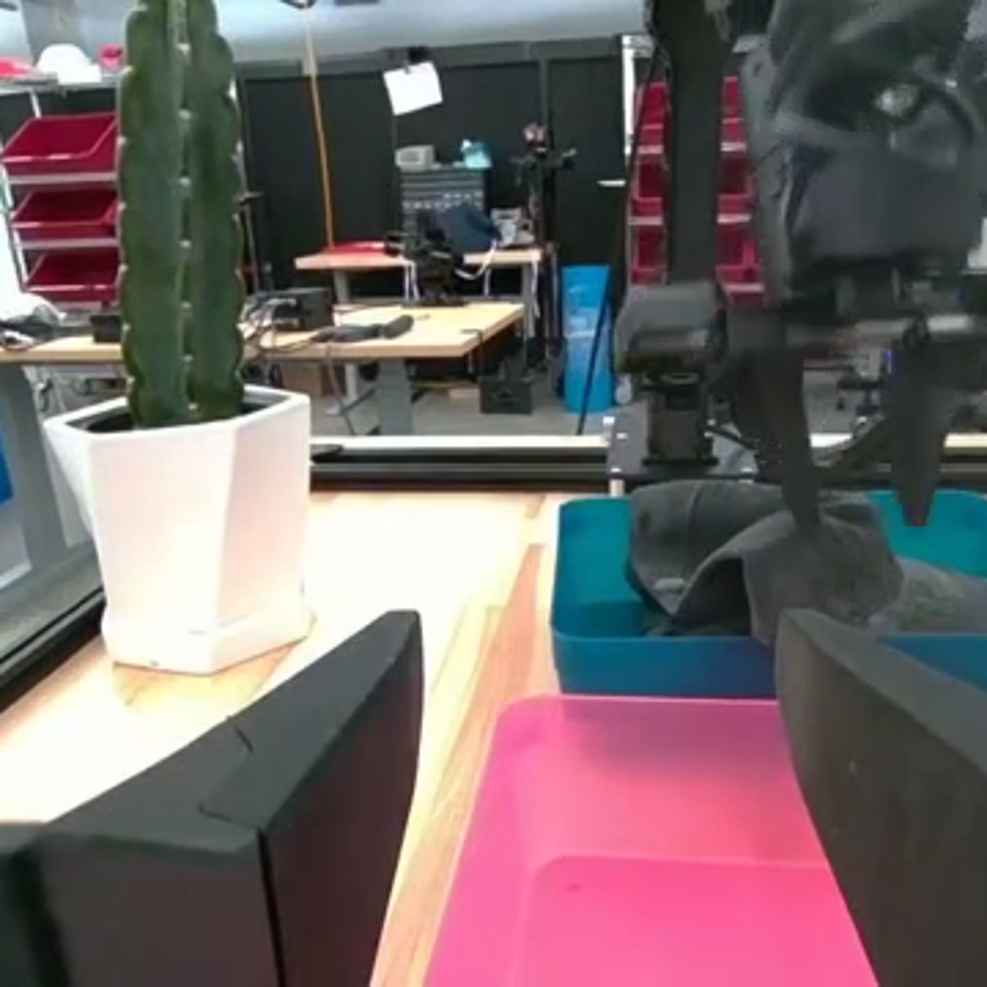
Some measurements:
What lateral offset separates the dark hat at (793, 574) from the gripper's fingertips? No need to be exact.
About 0.10 m to the right, I think.
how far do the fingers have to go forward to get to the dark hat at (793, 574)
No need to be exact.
Roughly 0.24 m.
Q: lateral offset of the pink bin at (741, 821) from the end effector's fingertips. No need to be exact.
0.07 m to the right to line up with the pink bin at (741, 821).
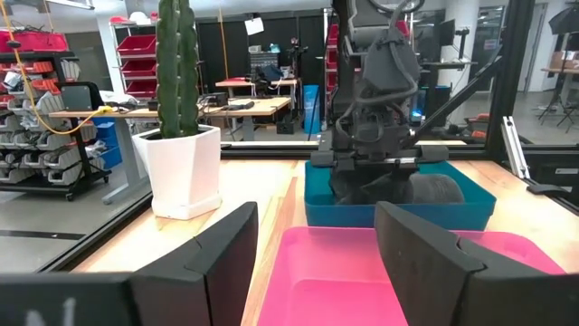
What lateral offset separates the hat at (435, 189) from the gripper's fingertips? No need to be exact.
About 0.20 m to the right, I think.
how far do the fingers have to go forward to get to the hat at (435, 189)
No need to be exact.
Roughly 0.29 m.
